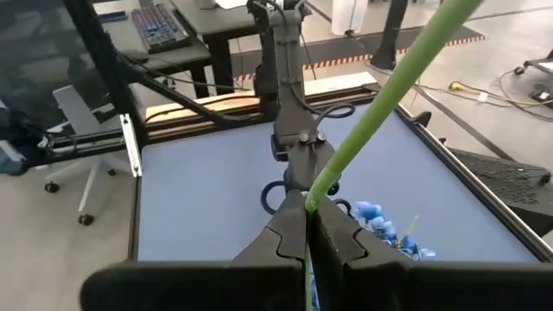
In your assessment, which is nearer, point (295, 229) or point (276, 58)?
point (295, 229)

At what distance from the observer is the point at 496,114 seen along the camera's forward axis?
238.0 centimetres

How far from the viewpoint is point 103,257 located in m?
1.423

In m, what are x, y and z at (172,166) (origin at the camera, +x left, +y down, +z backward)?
(0.270, 0.021, -0.703)

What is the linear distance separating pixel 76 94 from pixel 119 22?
1.206 feet

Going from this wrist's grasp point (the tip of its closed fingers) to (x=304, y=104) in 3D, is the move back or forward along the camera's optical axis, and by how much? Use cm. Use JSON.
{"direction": "forward", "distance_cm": 32.6}

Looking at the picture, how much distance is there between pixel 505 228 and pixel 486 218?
3.5 cm

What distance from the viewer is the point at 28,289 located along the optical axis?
132.2 centimetres

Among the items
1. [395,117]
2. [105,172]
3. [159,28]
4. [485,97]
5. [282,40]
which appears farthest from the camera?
[485,97]

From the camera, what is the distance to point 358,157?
72.2cm

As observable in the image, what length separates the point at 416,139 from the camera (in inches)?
30.30

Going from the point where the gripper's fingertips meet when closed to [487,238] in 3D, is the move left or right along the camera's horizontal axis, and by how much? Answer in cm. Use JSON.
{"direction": "right", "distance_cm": 40.5}

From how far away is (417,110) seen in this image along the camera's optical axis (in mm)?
2424

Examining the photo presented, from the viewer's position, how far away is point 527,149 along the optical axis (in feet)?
6.795

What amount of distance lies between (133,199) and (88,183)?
1.283 m

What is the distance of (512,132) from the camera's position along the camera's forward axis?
86.87 inches

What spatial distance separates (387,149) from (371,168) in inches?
3.70

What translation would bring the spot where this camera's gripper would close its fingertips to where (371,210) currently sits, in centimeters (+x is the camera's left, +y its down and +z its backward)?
(-10.5, 4.7, -24.2)

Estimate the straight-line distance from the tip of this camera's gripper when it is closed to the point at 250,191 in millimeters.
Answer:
545

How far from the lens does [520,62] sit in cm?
299.8

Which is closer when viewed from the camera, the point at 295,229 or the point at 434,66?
the point at 295,229

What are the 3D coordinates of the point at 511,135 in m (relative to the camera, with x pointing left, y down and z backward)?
(-1.834, -0.181, -2.190)

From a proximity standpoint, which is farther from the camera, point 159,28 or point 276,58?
point 159,28

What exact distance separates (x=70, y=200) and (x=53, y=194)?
0.142 m

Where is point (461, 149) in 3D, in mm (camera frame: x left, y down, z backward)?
(-1361, -67, -2079)

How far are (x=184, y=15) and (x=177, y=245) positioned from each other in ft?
2.969

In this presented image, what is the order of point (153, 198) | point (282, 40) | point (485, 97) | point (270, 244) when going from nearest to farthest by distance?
point (270, 244), point (282, 40), point (153, 198), point (485, 97)
